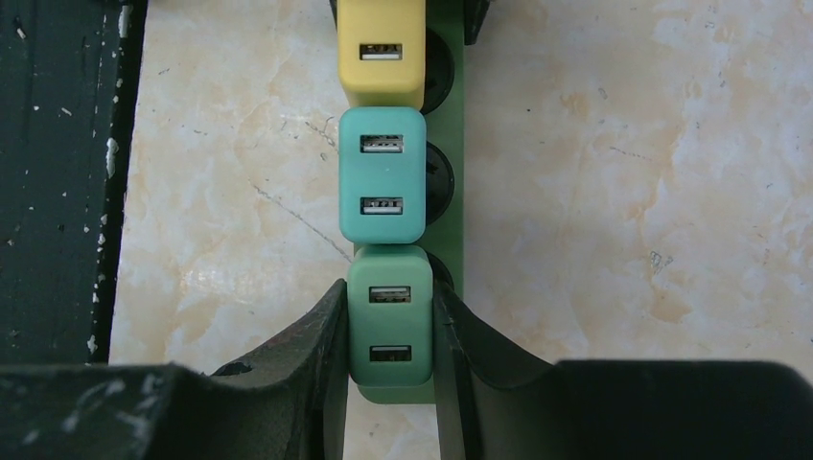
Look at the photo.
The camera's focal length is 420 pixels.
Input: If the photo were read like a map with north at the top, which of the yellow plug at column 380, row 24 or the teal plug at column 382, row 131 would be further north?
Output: the yellow plug
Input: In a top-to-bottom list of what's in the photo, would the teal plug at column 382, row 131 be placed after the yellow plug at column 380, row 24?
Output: yes
